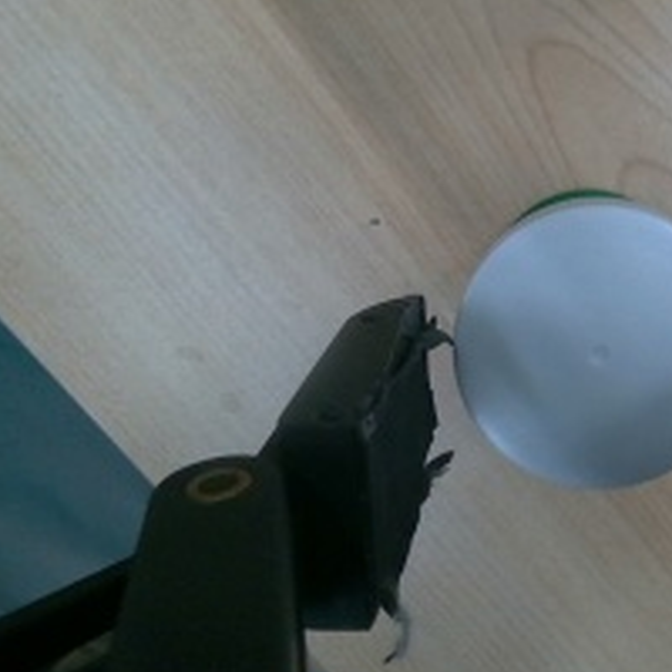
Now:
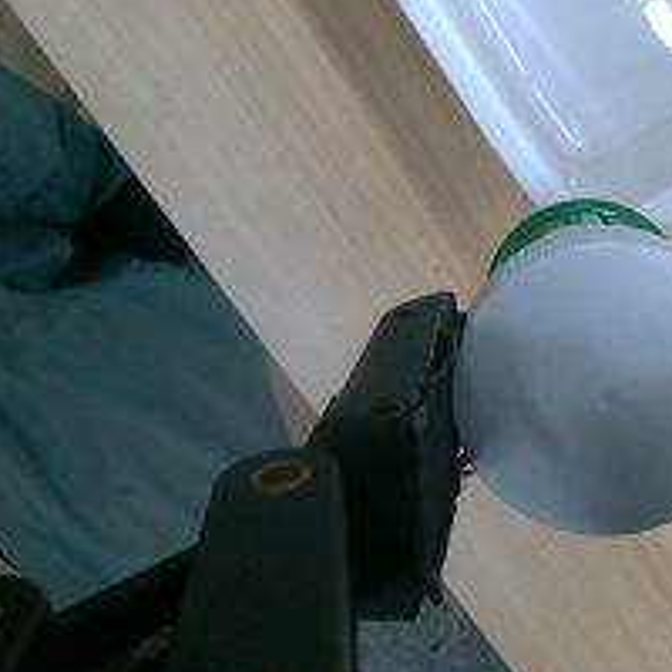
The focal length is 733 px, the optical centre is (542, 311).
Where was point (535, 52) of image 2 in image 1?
out of view
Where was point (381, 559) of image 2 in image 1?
on the gripper
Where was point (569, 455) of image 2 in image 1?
moved
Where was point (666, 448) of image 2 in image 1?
moved
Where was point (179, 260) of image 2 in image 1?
hidden
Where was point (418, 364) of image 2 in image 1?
on the gripper
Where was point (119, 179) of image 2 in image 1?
hidden
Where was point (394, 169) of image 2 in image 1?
[268, 29]
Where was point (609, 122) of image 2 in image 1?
out of view
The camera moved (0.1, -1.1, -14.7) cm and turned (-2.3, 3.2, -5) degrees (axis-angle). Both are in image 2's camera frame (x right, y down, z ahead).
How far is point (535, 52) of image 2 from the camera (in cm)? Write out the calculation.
Match in image 1: out of view, so can't triangulate
Depth by eye ≈ 27.1 cm
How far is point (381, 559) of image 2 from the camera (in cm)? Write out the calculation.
Match in image 1: it moves with the camera, so can't triangulate
Depth by eye ≈ 7.6 cm
